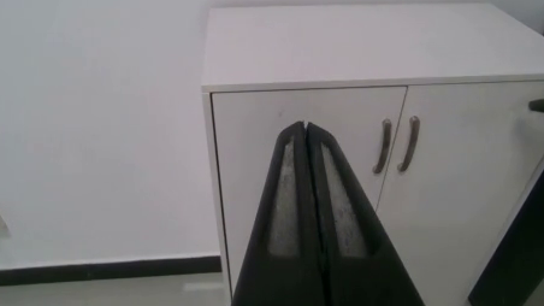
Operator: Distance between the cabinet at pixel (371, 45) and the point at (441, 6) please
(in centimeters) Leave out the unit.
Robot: 22.8
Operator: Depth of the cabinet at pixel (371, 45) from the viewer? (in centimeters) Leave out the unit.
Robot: 52.4
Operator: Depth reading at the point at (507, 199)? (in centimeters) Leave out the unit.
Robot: 61.4
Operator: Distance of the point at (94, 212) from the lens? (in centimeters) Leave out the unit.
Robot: 90.9
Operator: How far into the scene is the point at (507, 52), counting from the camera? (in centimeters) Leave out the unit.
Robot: 51.6
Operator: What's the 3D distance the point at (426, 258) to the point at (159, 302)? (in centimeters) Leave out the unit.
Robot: 67.0
